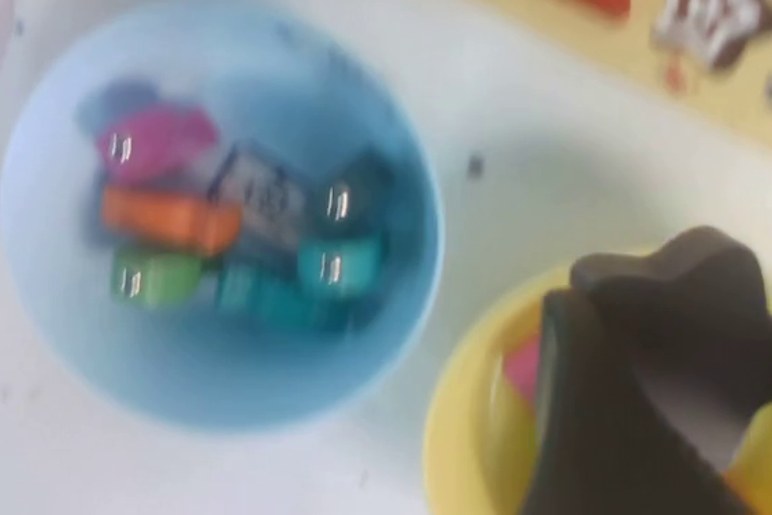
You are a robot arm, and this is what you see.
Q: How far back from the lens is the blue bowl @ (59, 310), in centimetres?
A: Roughly 23.2 centimetres
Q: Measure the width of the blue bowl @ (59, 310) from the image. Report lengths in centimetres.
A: Roughly 11.4 centimetres
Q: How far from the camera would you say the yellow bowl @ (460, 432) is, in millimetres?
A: Roughly 241 millimetres
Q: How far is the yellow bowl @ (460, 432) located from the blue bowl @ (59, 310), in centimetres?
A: Roughly 11.9 centimetres
